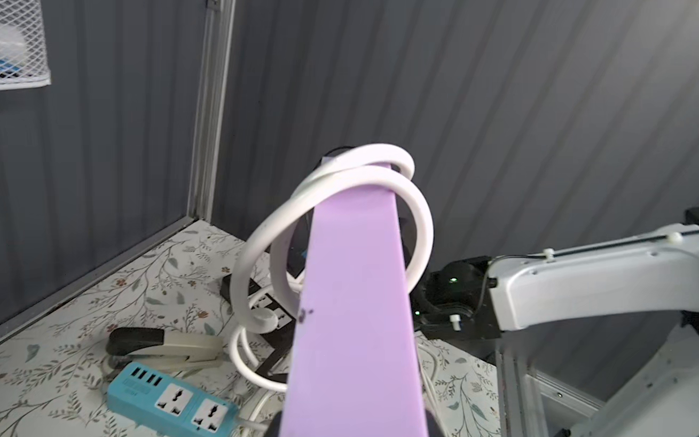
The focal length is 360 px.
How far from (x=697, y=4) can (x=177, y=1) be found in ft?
2.435

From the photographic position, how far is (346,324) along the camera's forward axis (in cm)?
9.1

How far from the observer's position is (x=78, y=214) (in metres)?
0.557

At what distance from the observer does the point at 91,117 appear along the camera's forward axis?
51.7 cm

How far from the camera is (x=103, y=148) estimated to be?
1.816 feet

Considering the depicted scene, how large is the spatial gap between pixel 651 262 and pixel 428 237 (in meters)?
0.263

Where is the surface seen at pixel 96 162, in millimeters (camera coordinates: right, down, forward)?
(-387, -80, 553)

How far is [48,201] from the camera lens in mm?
505

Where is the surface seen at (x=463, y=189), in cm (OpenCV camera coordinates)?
(20.7, -4.7, 65.1)

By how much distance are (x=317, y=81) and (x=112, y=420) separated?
565 millimetres

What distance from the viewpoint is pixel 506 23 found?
1.785 ft

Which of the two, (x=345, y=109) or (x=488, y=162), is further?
(x=345, y=109)

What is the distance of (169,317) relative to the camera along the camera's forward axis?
1.894 feet

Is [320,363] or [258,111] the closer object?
[320,363]

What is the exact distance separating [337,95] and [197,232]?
402 mm

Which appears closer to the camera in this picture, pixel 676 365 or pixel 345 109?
pixel 676 365

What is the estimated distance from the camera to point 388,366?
8.2cm

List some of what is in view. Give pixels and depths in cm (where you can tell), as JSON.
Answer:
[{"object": "beige stapler", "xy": [169, 347], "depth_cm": 48.7}, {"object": "white cord", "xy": [420, 221]}]
